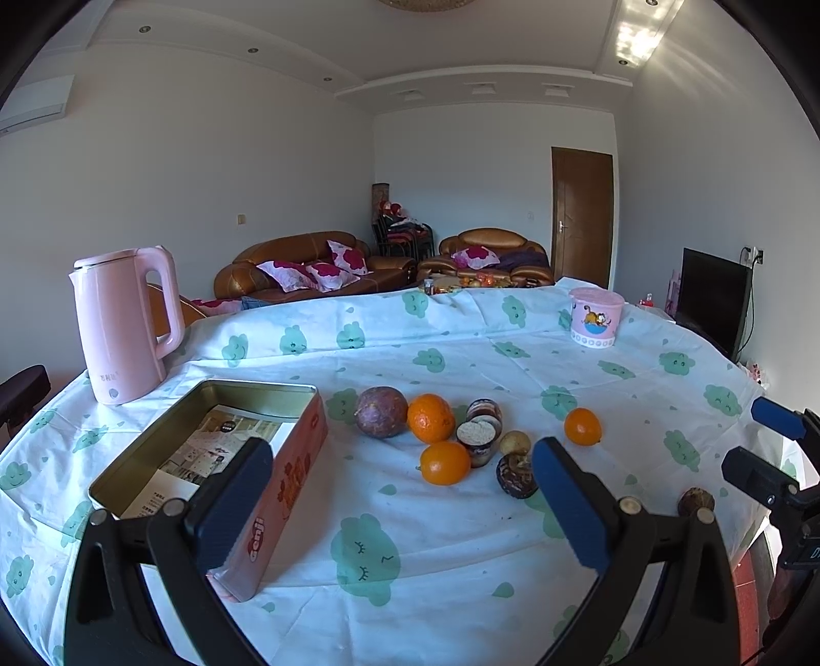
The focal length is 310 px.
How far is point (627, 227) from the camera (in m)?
3.03
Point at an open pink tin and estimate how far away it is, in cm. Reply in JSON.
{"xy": [302, 461], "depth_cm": 23.5}
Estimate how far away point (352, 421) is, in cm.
31.1
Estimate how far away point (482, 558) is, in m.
0.17
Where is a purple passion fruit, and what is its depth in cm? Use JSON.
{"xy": [381, 412], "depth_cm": 27.0}
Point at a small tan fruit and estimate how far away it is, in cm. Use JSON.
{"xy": [514, 441], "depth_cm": 24.6}
